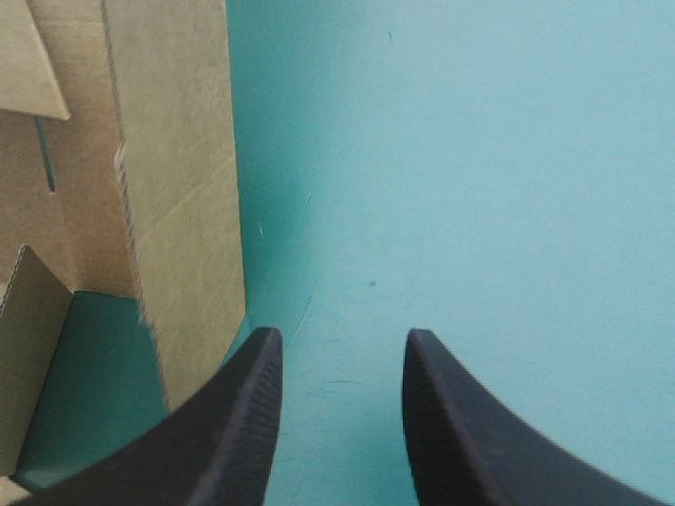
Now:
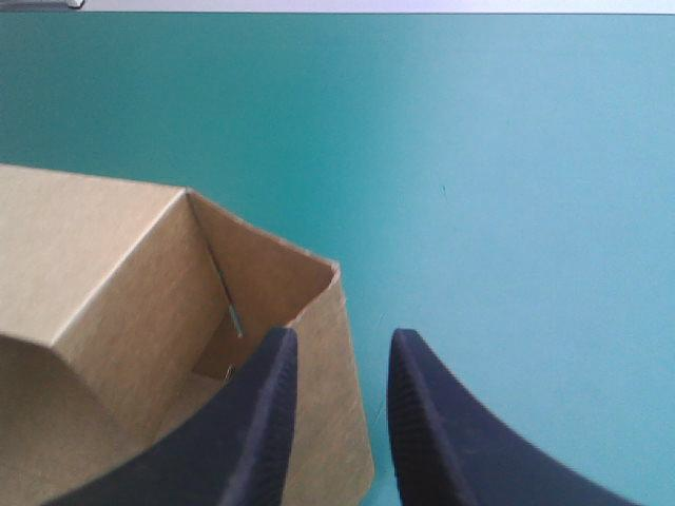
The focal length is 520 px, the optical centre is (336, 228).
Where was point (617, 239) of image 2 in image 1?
[605, 97]
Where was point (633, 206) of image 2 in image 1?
[624, 55]
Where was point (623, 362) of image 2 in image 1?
[613, 243]
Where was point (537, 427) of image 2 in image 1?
[508, 327]
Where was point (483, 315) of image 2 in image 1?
[441, 196]
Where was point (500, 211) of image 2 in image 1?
[462, 67]
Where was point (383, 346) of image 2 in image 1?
[314, 239]
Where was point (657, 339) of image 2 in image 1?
[654, 214]
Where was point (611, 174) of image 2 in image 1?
[597, 18]
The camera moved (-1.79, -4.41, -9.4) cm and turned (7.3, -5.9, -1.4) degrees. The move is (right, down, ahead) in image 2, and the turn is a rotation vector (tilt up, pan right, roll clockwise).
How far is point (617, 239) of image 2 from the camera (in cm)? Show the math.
Same point in image 1: (605, 97)
Lens distortion: small
Without the rotation = (605, 97) rotated by (-7.3, 5.9, 1.4) degrees = (672, 167)
Shift in y = 167 - 239 = -72 px
Pixels from centre = 167 - 228 = -61 px
Depth = (focal length · move down - pixels from centre · move ahead) / shift = (520 · (-4.41) - (-61) · (-9.4)) / (-72) = (-2293.2 - 573.4) / (-72) = -2866.6 / (-72) = 39.8 cm
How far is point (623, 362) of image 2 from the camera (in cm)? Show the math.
Same point in image 1: (613, 243)
Lens distortion: small
Without the rotation = (613, 243) rotated by (-7.3, 5.9, 1.4) degrees = (689, 321)
Shift in x = 689 - 623 = 66 px
Pixels from centre = 689 - 336 = 353 px
Depth = (focal length · move right - pixels from centre · move ahead) / shift = (520 · (-1.79) - 353 · (-9.4)) / 66 = (-930.8 - (-3318.2)) / 66 = 2387.4 / 66 = 36.2 cm
